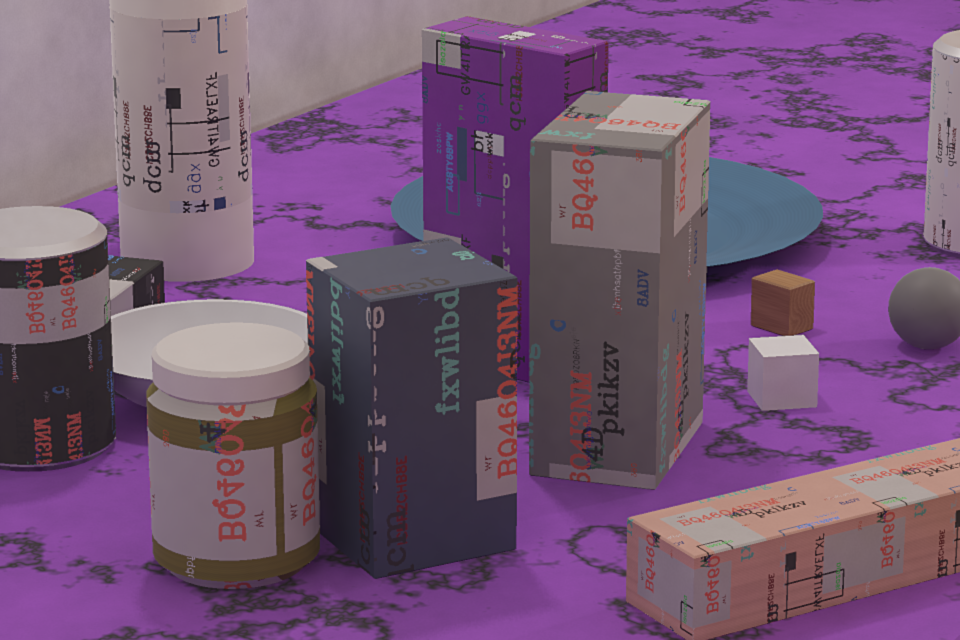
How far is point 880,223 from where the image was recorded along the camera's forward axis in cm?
175.5

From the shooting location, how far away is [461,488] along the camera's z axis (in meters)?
1.268

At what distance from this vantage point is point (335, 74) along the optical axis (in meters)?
2.122

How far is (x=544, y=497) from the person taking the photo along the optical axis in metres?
1.349

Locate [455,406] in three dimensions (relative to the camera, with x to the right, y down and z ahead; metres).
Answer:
(-0.010, 0.037, 1.255)

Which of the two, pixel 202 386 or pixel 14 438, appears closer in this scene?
pixel 202 386

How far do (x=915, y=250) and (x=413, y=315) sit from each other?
550 millimetres

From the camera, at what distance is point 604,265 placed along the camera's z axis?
1329mm

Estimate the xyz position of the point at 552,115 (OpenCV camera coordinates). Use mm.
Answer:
(35, -100, 1439)

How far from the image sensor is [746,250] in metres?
1.661

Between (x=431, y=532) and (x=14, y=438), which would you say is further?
(x=14, y=438)

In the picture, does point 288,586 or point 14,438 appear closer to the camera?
point 288,586

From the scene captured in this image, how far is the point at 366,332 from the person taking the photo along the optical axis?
1.229 metres

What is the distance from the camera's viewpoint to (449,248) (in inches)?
50.70

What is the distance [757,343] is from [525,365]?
0.118 m

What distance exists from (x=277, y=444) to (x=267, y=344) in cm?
4.6

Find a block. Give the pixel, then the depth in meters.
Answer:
[782, 303], 1.555 meters

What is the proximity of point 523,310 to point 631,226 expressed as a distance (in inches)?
6.84
